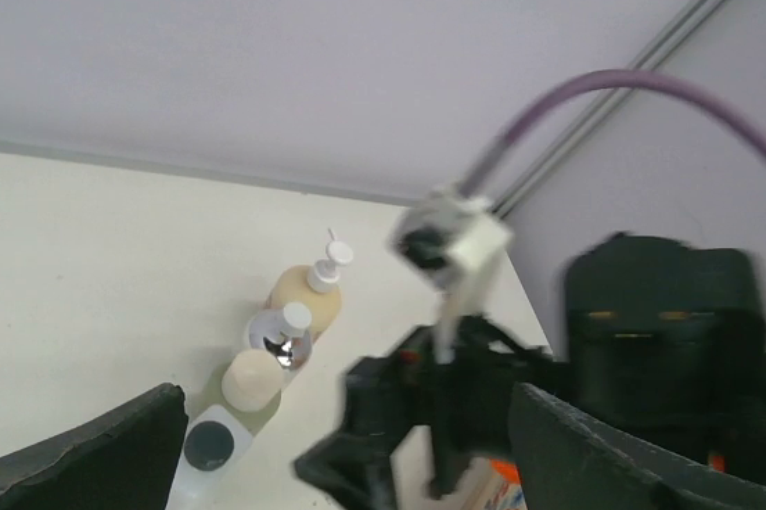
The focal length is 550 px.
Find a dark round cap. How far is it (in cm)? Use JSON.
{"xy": [211, 441], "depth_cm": 40.4}
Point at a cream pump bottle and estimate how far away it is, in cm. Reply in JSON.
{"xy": [309, 284], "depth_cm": 58.1}
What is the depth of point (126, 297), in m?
0.627
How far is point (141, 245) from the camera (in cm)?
67.1
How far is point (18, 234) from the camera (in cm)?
60.6
